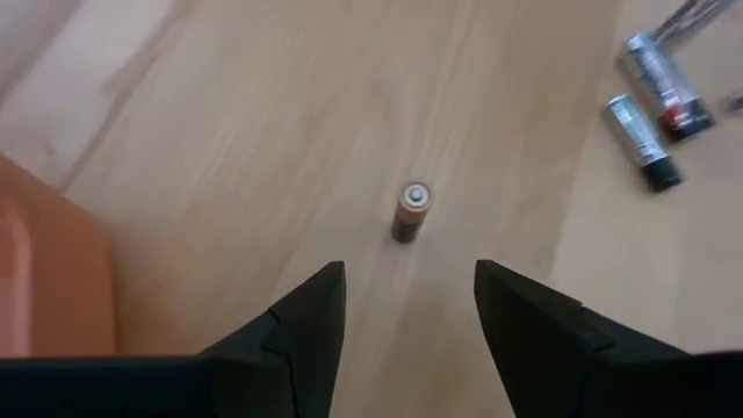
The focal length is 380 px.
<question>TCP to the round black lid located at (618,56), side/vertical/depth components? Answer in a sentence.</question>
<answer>I don't see the round black lid anywhere in the frame.</answer>
